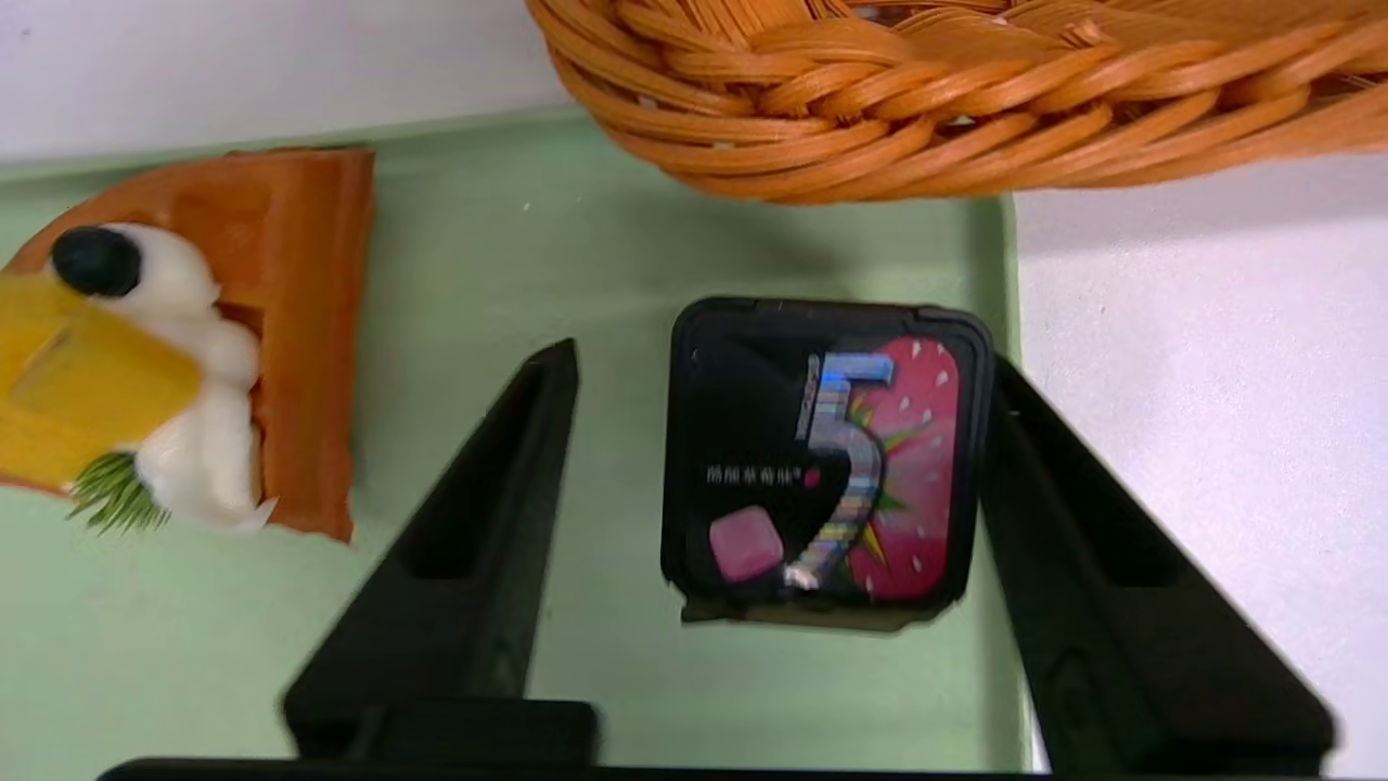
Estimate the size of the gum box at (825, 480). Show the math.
Actual size ~ 4.3 cm
Edge pixels: (819, 625), (834, 303)
Size in the image = sqrt((834 - 819)**2 + (625 - 303)**2) = 322 px
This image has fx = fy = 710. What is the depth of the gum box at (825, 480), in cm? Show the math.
Depth = focal length * actual size / size in the image = 710 * 4.3 / 322 = 9.5 cm
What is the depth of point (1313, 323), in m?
0.18
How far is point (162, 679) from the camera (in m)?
0.19
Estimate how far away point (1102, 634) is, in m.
0.08
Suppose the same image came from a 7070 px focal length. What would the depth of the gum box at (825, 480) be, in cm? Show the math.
Depth = focal length * actual size / size in the image = 7070 * 4.3 / 322 = 94.4 cm
